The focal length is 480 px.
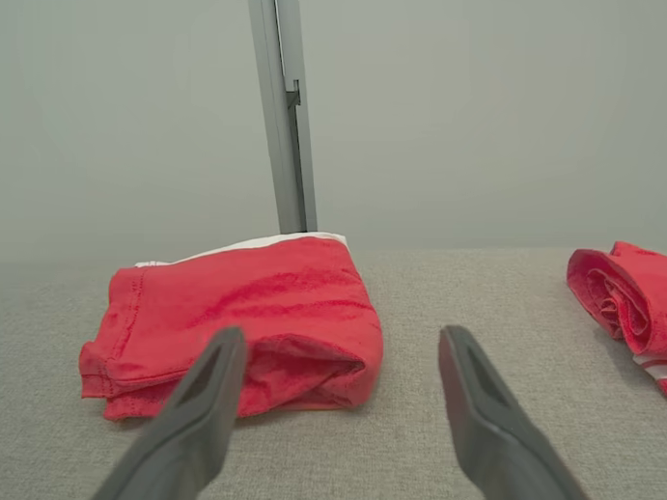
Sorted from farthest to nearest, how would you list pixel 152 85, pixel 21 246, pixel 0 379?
1. pixel 21 246
2. pixel 152 85
3. pixel 0 379

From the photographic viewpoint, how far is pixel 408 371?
0.915ft

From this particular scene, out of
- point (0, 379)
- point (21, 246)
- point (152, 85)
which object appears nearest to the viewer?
point (0, 379)

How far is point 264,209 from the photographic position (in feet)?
2.718

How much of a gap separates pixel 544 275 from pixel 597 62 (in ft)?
1.396

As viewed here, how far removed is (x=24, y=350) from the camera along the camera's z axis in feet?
1.060

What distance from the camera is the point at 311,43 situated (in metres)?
0.710

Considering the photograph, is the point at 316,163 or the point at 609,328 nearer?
the point at 609,328

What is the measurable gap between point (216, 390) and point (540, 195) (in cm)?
75.5

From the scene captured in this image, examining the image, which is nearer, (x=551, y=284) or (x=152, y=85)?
(x=551, y=284)

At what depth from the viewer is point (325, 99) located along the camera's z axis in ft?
2.419

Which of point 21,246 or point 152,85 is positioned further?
point 21,246

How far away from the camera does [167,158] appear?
0.808 meters

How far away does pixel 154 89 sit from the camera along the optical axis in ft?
2.512

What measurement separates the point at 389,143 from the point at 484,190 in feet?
0.543

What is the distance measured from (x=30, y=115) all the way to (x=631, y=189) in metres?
0.963

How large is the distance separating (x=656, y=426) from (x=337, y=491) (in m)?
0.165

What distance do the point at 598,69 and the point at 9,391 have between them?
0.761 m

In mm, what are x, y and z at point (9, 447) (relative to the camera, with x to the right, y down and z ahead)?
(-174, 105, 240)

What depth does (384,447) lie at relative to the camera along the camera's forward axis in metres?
0.225

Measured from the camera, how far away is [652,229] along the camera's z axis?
2.447 feet

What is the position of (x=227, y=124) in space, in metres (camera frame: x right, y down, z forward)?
(-0.171, -0.198, 0.776)

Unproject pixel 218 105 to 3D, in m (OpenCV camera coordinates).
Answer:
(-0.182, -0.224, 0.766)
